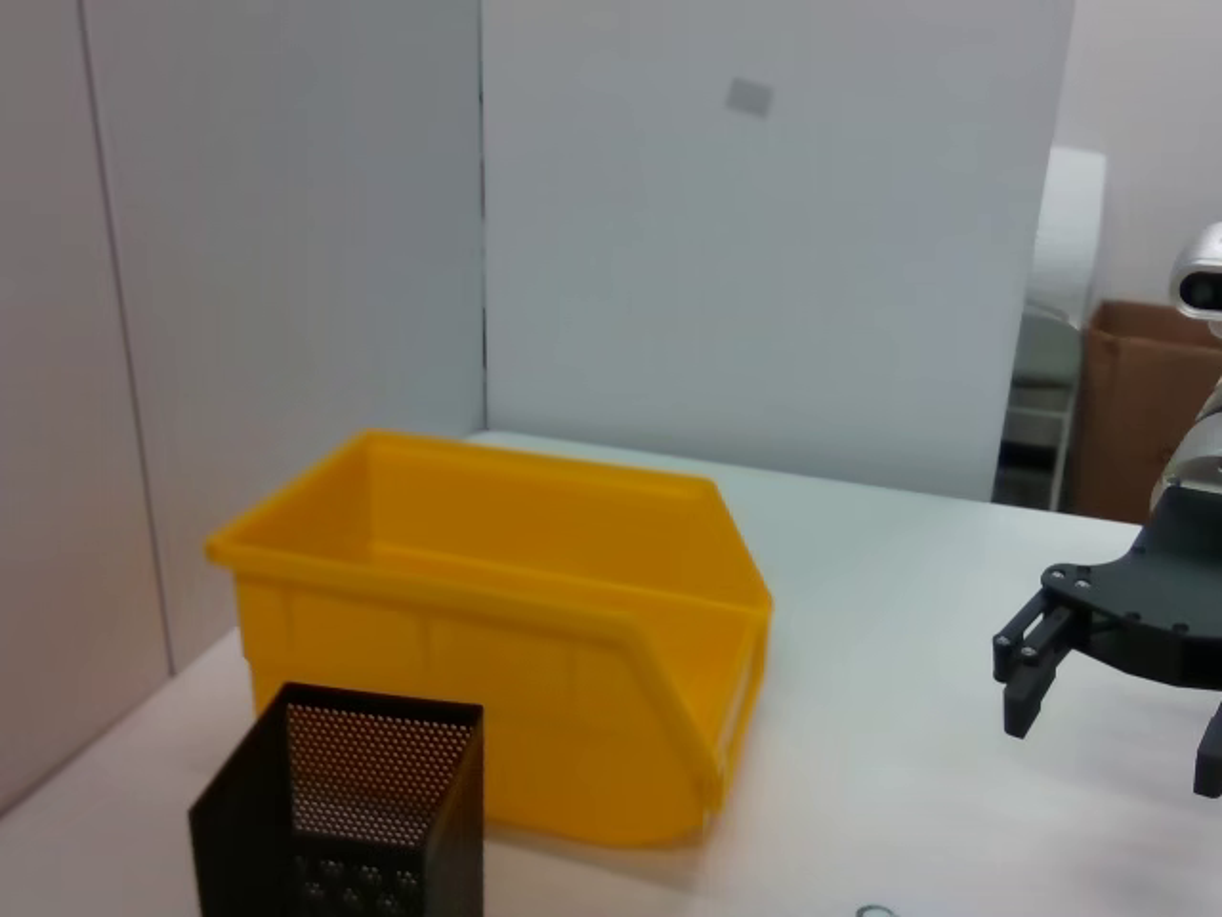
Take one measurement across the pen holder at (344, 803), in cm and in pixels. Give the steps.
Real size ≈ 9.1 cm
Edge pixels: (199, 800), (482, 800)
Apparent size = 482 - 199 = 283 px
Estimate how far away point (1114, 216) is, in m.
2.776
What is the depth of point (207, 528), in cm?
62.1
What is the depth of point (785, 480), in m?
0.872
